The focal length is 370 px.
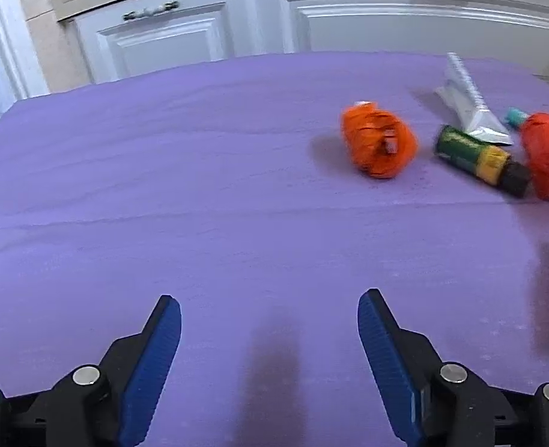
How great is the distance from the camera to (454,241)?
0.590ft

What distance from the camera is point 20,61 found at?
50.2cm

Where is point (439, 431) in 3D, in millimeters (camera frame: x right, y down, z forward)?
(35, 44, 63)

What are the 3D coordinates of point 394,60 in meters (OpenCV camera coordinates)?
(0.139, -0.186, 0.379)

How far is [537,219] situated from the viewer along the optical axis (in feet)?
0.59

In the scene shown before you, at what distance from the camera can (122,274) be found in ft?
0.62

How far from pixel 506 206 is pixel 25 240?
323 millimetres

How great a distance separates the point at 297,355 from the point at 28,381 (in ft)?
0.44

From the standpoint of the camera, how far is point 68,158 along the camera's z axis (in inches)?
11.99

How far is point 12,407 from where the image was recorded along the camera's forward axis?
6.4cm

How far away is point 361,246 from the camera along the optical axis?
0.614 feet

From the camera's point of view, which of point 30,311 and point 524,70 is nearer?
point 30,311

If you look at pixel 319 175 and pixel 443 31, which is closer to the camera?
pixel 319 175

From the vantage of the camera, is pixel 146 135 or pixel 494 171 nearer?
pixel 494 171

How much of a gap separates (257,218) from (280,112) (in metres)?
0.14

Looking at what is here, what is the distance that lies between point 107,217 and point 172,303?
0.475ft

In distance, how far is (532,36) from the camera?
1.825 ft

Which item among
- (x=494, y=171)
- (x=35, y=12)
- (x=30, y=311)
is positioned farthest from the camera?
(x=35, y=12)

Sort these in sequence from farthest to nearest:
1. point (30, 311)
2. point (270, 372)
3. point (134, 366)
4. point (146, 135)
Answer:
point (146, 135) > point (30, 311) > point (270, 372) > point (134, 366)

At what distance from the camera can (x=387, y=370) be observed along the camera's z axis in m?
0.09

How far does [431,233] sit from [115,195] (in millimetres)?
211

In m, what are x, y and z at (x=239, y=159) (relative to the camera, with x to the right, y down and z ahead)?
(-0.025, -0.046, 0.262)

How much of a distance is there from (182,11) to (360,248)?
627 millimetres
